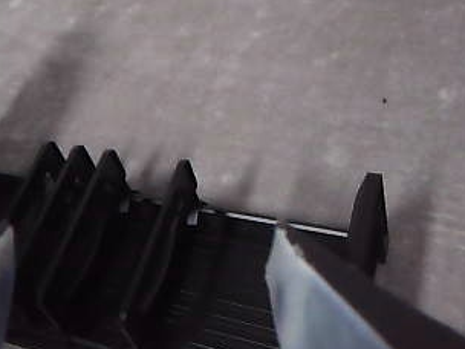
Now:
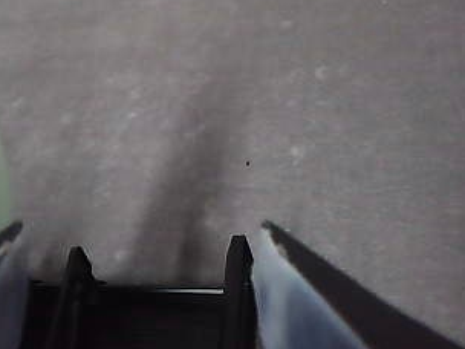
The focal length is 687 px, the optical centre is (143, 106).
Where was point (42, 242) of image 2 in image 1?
[143, 153]
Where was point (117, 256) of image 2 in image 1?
[223, 180]
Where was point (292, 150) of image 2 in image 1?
[440, 93]
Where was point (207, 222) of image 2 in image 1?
[329, 158]
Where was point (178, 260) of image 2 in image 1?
[291, 194]
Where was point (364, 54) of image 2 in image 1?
out of view
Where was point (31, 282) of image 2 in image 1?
[129, 192]
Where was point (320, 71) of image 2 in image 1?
out of view
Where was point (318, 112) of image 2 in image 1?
out of view
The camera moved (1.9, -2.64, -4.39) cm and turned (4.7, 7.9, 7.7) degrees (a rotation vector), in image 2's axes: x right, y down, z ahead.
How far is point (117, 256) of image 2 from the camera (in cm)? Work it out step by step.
Same point in image 1: (223, 180)
Lens distortion: small
Without the rotation = (223, 180) rotated by (-4.7, -7.9, -7.7) degrees = (142, 232)
Shift in x = 142 - 117 = 25 px
Pixels from centre = 142 - 143 = -1 px
Depth = (focal length · move right - pixels from centre · move ahead) / shift = (687 · 1.9 - (-1) · (-4.39)) / 25 = (1305.3 - 4.39) / 25 = 1300.91 / 25 = 52.0 cm
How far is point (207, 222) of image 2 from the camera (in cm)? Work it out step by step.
Same point in image 1: (329, 158)
Lens distortion: small
Without the rotation = (329, 158) rotated by (-4.7, -7.9, -7.7) degrees = (241, 194)
Shift in x = 241 - 207 = 34 px
Pixels from centre = 241 - 143 = 98 px
Depth = (focal length · move right - pixels from centre · move ahead) / shift = (687 · 1.9 - 98 · (-4.39)) / 34 = (1305.3 - (-430.22)) / 34 = 1735.52 / 34 = 51.0 cm
